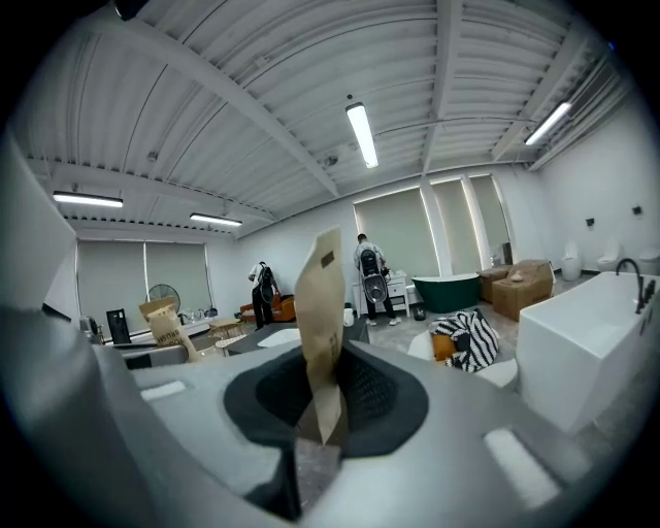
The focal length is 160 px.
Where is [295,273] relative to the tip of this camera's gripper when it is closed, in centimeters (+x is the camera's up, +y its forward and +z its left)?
(-22.0, 411.9, 96.6)

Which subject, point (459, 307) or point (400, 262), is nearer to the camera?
point (459, 307)

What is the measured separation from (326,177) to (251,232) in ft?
10.297

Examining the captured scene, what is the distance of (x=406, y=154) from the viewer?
241.2 centimetres

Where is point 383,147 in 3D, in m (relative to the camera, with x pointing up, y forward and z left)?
(1.979, 2.224, -0.892)

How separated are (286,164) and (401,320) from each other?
3371 millimetres

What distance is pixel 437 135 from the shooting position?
1.694 metres

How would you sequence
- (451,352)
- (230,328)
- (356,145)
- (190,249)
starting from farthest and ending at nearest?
(190,249) → (230,328) → (356,145) → (451,352)

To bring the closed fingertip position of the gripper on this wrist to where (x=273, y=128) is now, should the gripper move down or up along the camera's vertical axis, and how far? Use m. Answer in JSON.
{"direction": "up", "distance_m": 1.591}

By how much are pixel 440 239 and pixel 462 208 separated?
909 millimetres

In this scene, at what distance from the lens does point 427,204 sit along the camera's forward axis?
2981 millimetres

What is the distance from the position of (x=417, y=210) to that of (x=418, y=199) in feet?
0.905

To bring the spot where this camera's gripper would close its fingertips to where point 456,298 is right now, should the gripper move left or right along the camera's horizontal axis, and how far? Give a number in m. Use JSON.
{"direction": "right", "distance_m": 2.198}

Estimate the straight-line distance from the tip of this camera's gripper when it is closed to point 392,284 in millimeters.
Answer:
2918

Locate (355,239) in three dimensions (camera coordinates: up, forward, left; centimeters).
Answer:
(57.3, 363.8, -58.2)

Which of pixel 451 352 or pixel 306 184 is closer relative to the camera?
pixel 451 352

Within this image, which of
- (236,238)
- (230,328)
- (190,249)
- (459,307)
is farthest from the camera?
(236,238)

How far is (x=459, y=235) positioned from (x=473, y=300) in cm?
142.3

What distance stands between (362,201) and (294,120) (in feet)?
8.024

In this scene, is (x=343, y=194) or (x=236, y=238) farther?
(x=236, y=238)

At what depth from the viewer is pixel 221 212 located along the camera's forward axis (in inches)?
129.95

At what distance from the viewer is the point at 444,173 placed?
2.748 metres

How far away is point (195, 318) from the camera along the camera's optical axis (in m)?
3.382

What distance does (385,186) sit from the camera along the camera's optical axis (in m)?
3.343

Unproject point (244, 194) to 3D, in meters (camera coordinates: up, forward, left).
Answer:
(1.445, 2.839, 1.780)

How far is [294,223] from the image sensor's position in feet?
13.811

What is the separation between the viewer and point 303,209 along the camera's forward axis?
384.6cm
